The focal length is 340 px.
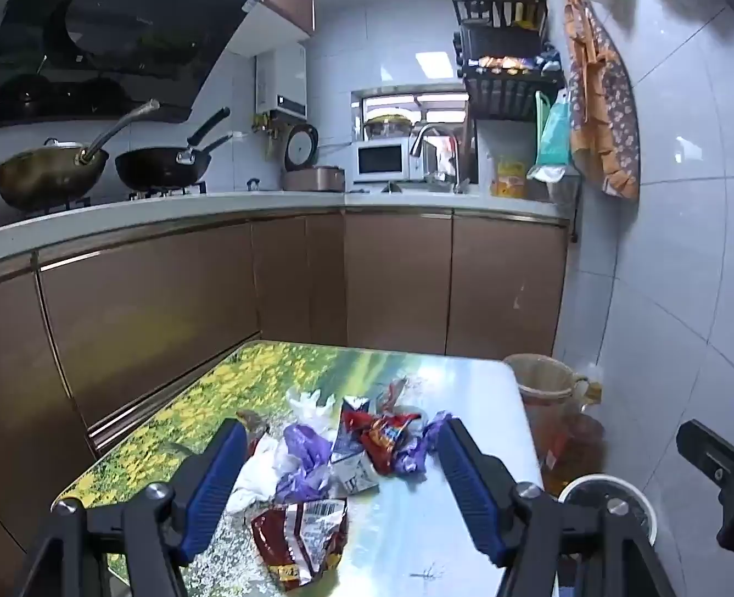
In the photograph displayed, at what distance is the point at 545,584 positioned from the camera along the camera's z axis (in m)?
0.04

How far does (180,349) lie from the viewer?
2.077ft

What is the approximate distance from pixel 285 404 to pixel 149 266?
0.37 meters

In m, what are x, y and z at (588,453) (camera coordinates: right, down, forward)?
(0.616, 0.400, 0.701)

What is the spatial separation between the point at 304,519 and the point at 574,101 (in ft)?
3.80

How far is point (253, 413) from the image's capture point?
0.44m

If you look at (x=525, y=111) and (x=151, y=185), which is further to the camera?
(x=525, y=111)

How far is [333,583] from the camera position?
21.3 centimetres

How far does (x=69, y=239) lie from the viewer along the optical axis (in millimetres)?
375

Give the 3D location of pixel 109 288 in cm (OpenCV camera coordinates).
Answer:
(-44.4, -3.0, 46.1)

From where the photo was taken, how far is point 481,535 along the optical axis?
0.07m

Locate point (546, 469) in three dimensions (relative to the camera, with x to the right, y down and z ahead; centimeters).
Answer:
(54.5, 48.6, 79.9)

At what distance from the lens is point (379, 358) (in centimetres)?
66.4

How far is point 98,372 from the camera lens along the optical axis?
43.9 cm

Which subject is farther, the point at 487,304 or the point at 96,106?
the point at 487,304

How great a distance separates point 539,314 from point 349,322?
2.652 feet

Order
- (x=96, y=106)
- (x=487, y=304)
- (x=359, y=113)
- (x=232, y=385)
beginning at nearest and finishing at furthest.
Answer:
(x=232, y=385) → (x=96, y=106) → (x=487, y=304) → (x=359, y=113)

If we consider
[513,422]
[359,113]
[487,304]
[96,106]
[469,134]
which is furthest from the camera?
[359,113]

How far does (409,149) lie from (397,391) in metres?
1.50

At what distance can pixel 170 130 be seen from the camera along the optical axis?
3.499 feet

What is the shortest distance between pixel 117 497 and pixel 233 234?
640mm

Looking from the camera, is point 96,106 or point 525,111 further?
point 525,111

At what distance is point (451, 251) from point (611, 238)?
1.999ft
